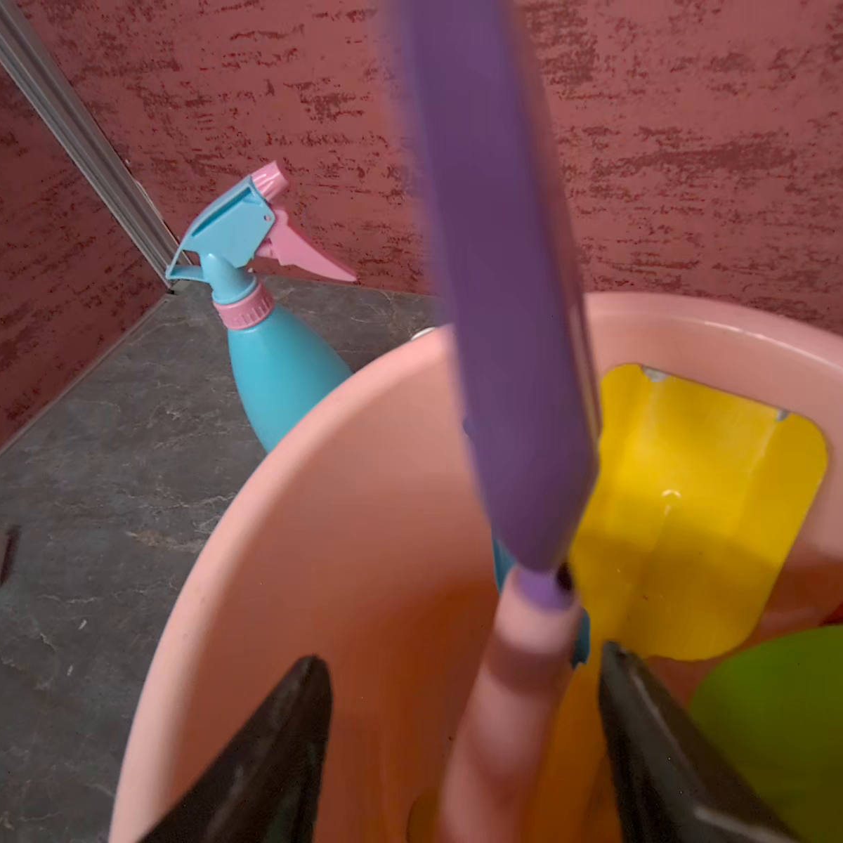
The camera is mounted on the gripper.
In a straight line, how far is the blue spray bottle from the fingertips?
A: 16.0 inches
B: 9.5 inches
B
